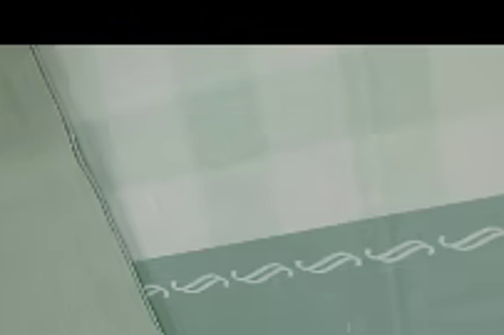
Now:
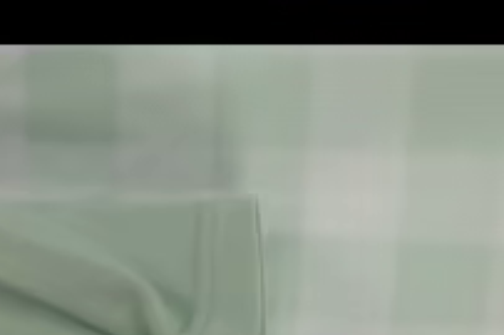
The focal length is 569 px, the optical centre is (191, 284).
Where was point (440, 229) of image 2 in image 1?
out of view
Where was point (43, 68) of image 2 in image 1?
out of view
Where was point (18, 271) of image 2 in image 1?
out of view
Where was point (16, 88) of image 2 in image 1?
out of view
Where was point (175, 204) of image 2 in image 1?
out of view
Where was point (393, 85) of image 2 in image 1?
out of view
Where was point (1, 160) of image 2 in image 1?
out of view
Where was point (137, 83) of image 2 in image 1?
out of view
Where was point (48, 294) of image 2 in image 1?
out of view
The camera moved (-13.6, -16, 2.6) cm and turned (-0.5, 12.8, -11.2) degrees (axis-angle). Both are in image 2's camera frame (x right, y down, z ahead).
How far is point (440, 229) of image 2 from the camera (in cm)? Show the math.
Same point in image 1: out of view, so can't triangulate
Depth ≈ 23.8 cm
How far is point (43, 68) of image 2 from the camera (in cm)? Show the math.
Same point in image 1: out of view, so can't triangulate
Depth ≈ 23.3 cm
